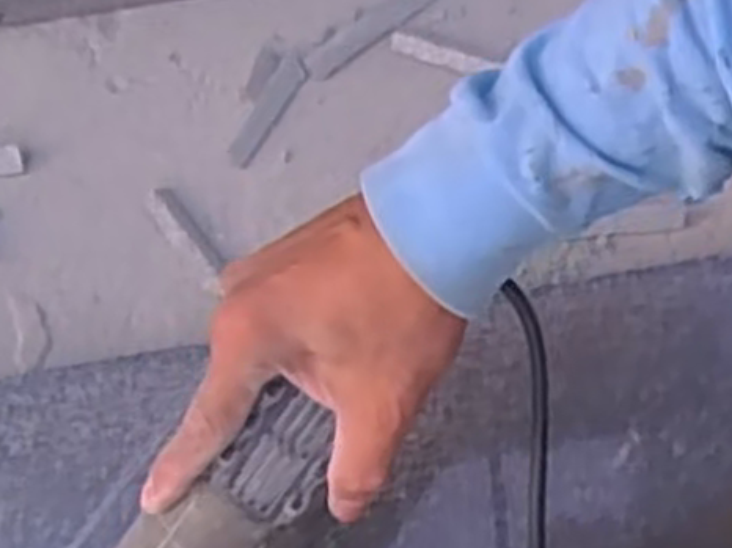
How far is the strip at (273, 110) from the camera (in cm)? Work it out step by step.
Edges: (301, 58), (230, 162)
True span ≈ 6.9 cm
Apparent span = √((301 − 230)² + (162 − 58)²) = 126 px
Focal length ≈ 1160 px
Depth = focal length × true span / apparent span = 1160 × 6.9 / 126 = 63.5 cm
